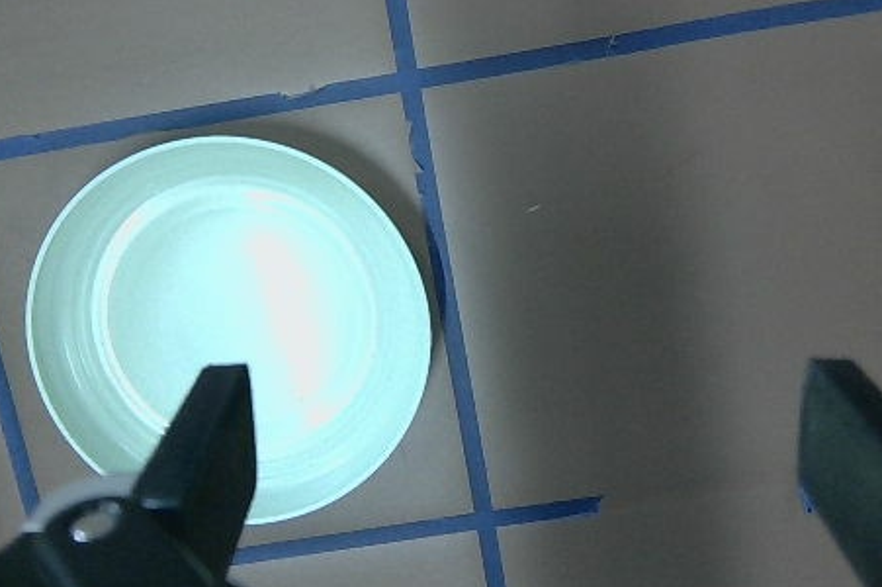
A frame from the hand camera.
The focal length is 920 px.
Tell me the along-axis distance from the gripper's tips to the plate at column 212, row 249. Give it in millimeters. 289 millimeters
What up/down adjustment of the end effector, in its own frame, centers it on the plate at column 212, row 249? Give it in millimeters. 64 millimeters down
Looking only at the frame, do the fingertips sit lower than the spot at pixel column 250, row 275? yes
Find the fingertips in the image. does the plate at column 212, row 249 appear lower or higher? higher
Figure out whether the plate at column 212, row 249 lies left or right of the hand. left
